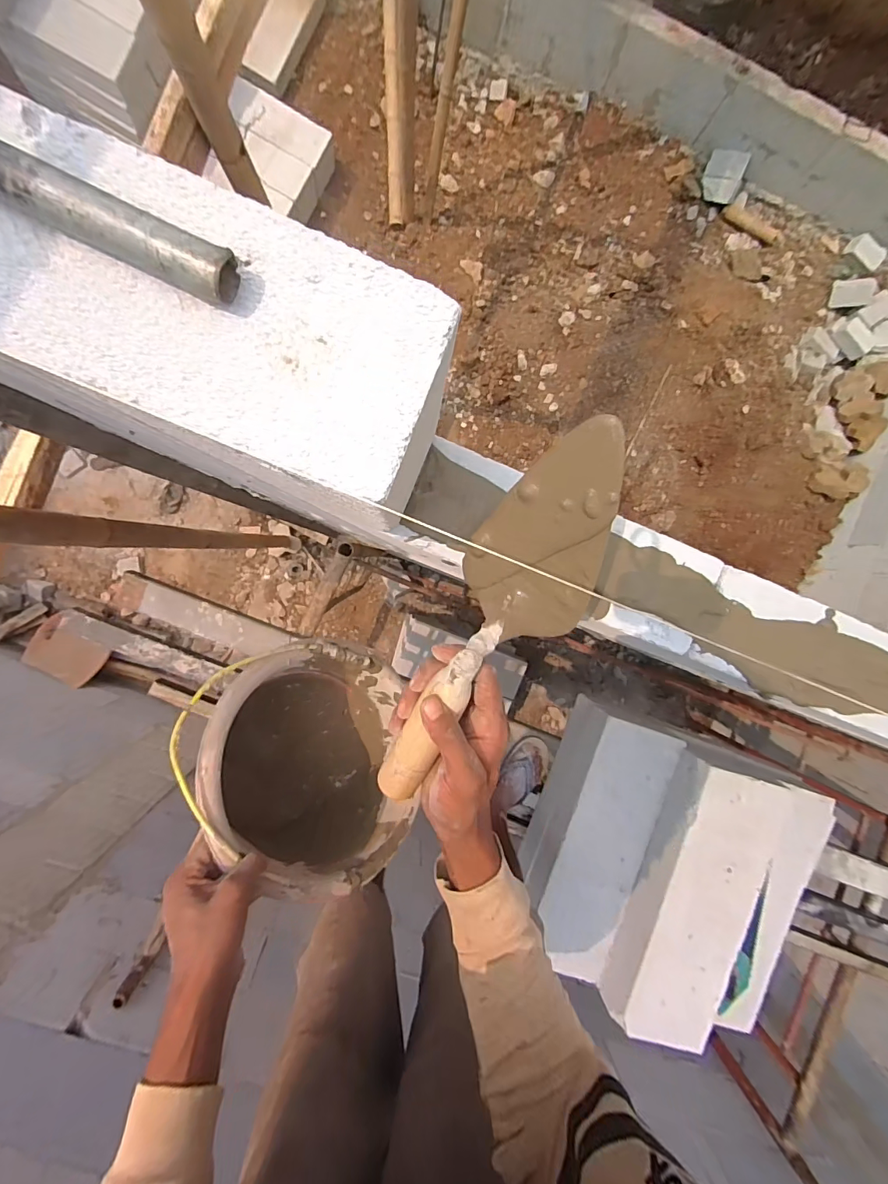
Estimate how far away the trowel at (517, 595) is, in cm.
33.1
